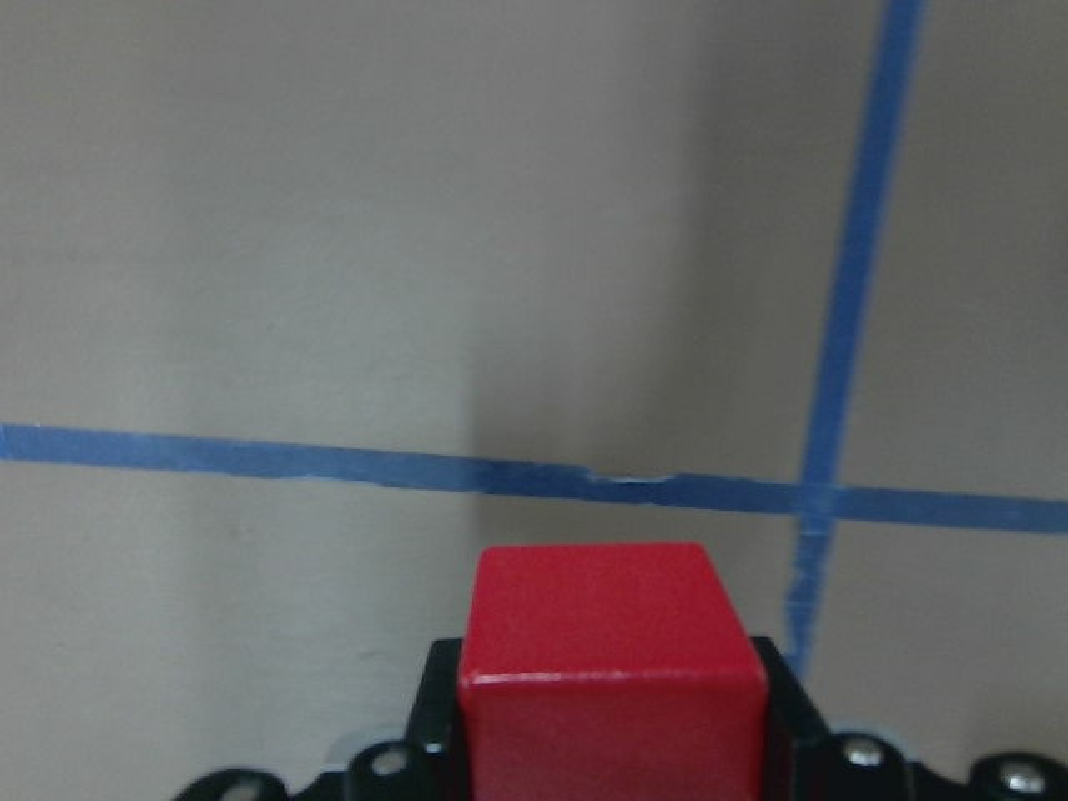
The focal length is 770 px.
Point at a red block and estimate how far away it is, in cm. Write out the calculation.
Pixel: (613, 685)
Opposite edges: (461, 672), (761, 672)
Size in the image = 761 - 461 = 300 px
Real size ≈ 5.1 cm
Distance from the camera = focal length × real size / size in the image = 770 × 5.1 / 300 = 13.1 cm
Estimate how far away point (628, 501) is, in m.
0.23
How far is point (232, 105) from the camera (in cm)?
21.1
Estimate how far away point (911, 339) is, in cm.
22.3
